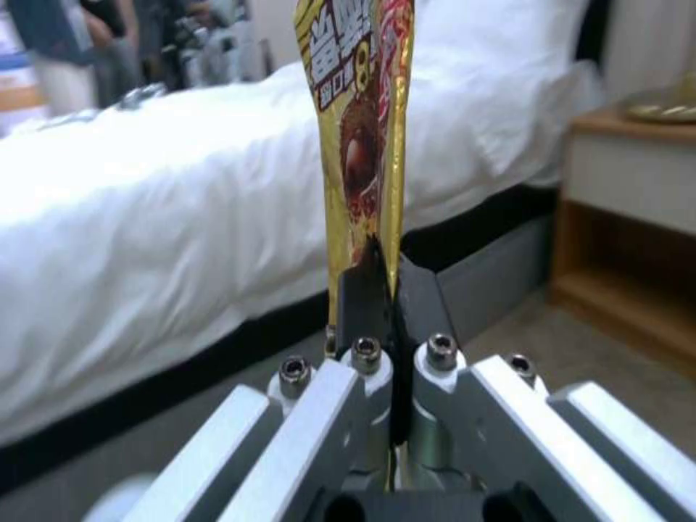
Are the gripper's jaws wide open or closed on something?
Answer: Closed on something
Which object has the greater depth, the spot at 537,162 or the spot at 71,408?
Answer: spot at 537,162
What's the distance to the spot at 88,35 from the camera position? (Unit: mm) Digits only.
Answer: 1504
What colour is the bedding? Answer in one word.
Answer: White
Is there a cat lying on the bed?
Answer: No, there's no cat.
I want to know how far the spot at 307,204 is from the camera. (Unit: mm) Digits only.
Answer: 673
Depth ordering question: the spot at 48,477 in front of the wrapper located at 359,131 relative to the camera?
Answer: No
